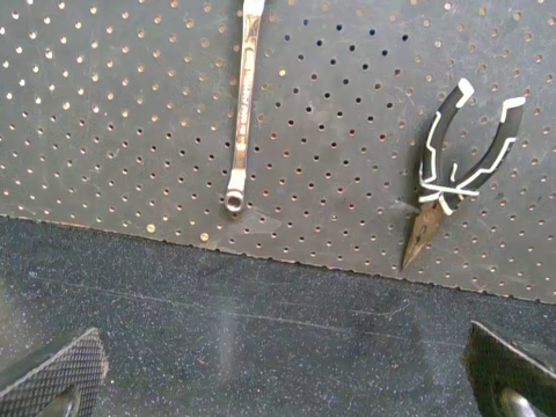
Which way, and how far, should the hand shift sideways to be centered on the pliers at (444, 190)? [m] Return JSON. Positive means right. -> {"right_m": 0.118}
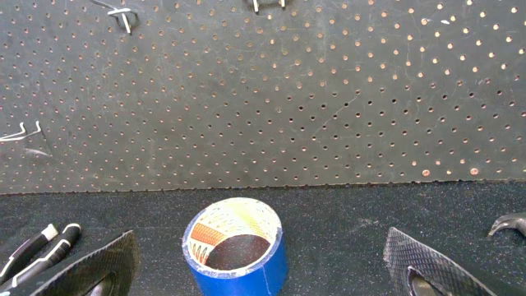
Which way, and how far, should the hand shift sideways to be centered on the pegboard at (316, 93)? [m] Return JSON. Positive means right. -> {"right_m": 0.057}
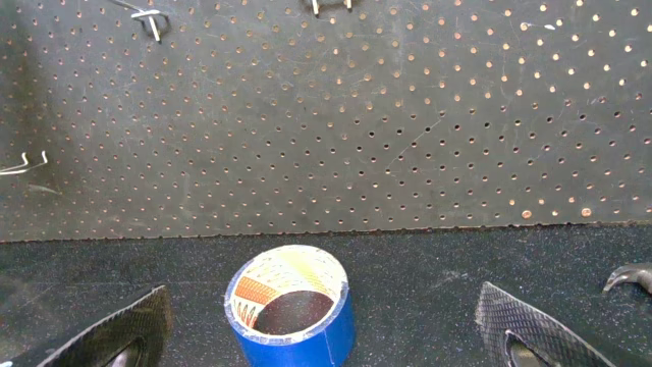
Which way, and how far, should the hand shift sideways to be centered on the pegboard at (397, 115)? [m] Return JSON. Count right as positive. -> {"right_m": 0.062}
